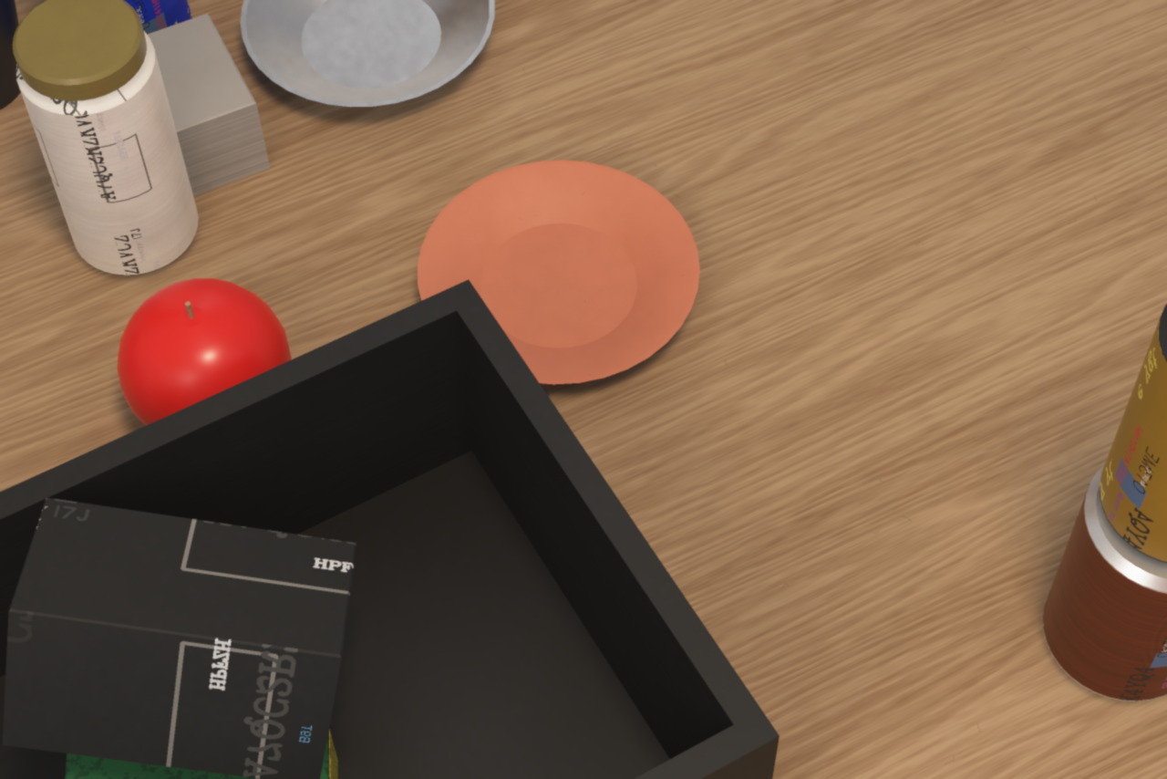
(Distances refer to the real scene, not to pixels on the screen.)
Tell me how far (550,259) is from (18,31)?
0.958ft

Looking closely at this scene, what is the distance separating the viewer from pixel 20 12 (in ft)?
3.896

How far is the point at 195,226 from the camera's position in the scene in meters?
1.083

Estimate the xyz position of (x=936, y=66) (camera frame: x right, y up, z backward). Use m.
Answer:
(0.201, 0.184, -1.155)

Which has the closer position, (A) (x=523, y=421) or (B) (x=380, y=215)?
(A) (x=523, y=421)

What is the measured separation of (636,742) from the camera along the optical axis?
36.17 inches

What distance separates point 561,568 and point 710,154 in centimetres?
28.7

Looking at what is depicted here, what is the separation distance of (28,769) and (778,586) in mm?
356

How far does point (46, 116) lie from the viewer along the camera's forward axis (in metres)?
0.973

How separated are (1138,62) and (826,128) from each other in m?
0.187

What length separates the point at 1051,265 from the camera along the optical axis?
107.3cm

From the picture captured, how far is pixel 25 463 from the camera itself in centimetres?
101.1

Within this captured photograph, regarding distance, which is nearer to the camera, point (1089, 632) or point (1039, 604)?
point (1089, 632)

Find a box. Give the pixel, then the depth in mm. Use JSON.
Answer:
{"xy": [176, 642], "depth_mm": 802}

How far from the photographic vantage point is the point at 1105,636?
35.01 inches

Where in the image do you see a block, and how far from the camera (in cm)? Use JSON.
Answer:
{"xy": [209, 105], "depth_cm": 107.1}

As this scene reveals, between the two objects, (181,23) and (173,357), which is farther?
(181,23)

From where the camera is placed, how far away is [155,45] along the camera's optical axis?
109.7cm

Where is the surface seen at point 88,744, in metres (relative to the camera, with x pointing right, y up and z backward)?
(-0.204, -0.146, -0.835)
